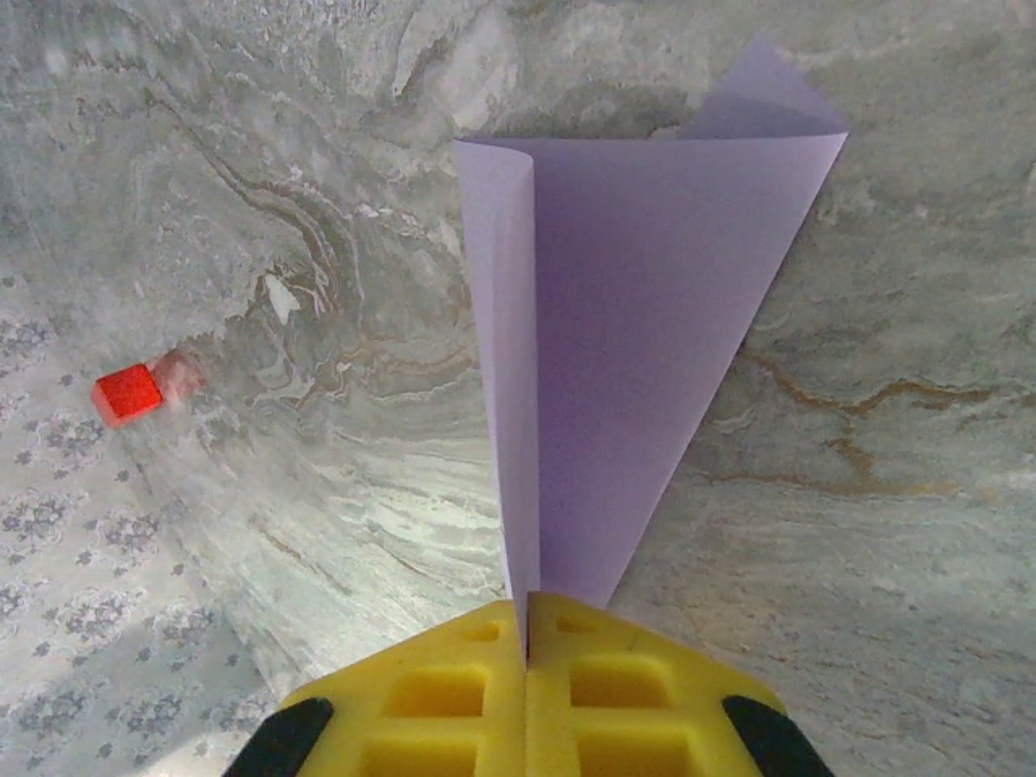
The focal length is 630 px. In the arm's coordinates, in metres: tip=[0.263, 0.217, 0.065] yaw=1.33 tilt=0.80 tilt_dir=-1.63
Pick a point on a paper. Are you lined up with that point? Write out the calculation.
Paper: pixel (624, 258)
Going straight down, the gripper lands at: (710, 468)
Error right in the image: about -0.019 m
Error up in the image: about 0.041 m
Image right, in the arm's axes = (cos(yaw), sin(yaw)) = (cos(1.33), sin(1.33)) = (0.238, 0.971)
Image up, in the arm's axes = (-sin(yaw), cos(yaw)) = (-0.971, 0.238)
Move = error right * image right + error up * image up = -0.019 * (0.238, 0.971) + 0.041 * (-0.971, 0.238) = (-0.044, -0.009) m
Goal = tip + move = (0.263, 0.217) + (-0.044, -0.009) = (0.219, 0.208) m
Length of the move = sqrt((-0.044)^2 + (-0.009)^2) = 0.045 m
Lined up (within 0.02 m)? 0.045 >= 0.02, so no
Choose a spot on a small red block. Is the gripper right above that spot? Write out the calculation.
Small red block: pixel (123, 395)
Going straight down, the gripper lands at: (710, 468)
Error right in the image: about -0.387 m
Error up in the image: about -0.138 m (measured parallel to the ground, though from here the point appears above the landing spot)
Image right, in the arm's axes = (cos(yaw), sin(yaw)) = (cos(1.33), sin(1.33)) = (0.238, 0.971)
Image up, in the arm's axes = (-sin(yaw), cos(yaw)) = (-0.971, 0.238)
Move = error right * image right + error up * image up = -0.387 * (0.238, 0.971) + (-0.138) * (-0.971, 0.238) = (0.042, -0.409) m
Goal = tip + move = (0.263, 0.217) + (0.042, -0.409) = (0.305, -0.192) m
Length of the move = sqrt(0.042^2 + (-0.409)^2) = 0.411 m
Lined up (within 0.02 m)? 0.411 >= 0.02, so no
